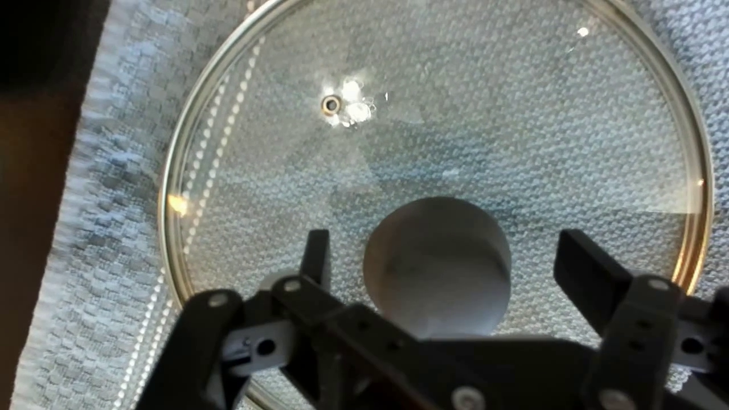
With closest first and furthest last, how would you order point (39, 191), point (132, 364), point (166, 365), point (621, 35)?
point (166, 365), point (621, 35), point (39, 191), point (132, 364)

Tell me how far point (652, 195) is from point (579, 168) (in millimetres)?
39

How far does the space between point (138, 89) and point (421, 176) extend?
0.451ft

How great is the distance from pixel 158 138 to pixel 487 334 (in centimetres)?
17.1

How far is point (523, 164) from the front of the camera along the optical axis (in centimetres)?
19.8

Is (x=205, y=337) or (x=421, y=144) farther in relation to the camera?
(x=421, y=144)

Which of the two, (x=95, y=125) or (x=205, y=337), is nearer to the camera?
(x=205, y=337)

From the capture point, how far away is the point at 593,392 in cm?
7.2

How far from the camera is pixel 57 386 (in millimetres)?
232

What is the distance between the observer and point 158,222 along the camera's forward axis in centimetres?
20.2

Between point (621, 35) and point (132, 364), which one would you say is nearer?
point (621, 35)

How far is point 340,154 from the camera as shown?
0.20m

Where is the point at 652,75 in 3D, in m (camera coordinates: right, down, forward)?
(0.127, -0.058, 0.186)

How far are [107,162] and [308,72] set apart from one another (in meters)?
0.11

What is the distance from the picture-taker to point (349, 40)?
184 millimetres

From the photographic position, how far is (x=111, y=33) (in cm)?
18.4

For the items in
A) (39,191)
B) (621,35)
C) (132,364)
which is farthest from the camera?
(132,364)

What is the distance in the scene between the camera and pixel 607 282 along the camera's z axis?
128 mm

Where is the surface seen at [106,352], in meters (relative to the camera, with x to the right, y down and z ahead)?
(-0.142, 0.080, 0.228)

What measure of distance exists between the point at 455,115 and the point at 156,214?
0.504 ft

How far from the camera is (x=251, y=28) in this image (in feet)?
0.60

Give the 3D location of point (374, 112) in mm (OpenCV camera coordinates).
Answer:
(3, -43, 192)

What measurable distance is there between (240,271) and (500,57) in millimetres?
162
